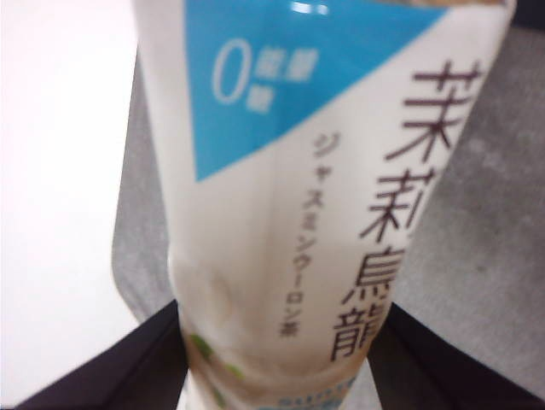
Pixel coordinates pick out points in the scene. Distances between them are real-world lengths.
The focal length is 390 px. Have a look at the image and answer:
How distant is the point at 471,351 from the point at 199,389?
243 millimetres

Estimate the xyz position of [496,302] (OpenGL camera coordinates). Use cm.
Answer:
(15.0, -6.5, -25.8)

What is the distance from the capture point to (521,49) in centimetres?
23.3

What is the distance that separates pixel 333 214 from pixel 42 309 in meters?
0.776

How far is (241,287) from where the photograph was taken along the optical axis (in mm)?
78

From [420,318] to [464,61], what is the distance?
0.279 metres

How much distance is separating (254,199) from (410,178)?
2.7 cm

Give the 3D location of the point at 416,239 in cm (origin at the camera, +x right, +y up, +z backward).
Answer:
(11.0, -2.6, -29.5)

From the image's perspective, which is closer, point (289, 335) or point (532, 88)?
point (289, 335)

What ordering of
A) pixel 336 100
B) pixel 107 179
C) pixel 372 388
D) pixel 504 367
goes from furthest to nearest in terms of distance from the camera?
pixel 107 179 → pixel 372 388 → pixel 504 367 → pixel 336 100

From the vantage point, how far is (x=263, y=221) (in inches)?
2.74

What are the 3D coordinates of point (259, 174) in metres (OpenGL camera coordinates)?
(-0.002, 0.005, -0.065)

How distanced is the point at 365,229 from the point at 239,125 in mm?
28

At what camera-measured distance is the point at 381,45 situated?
0.055 m

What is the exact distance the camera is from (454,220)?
27.2cm

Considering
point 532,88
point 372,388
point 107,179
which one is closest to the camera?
point 532,88

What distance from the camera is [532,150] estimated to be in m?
0.234

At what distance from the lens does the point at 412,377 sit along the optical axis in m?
0.082

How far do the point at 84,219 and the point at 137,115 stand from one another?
19.7cm

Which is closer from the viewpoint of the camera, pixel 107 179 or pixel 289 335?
pixel 289 335

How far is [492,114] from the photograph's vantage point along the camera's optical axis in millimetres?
248

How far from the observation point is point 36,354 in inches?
29.15

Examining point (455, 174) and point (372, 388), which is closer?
point (455, 174)
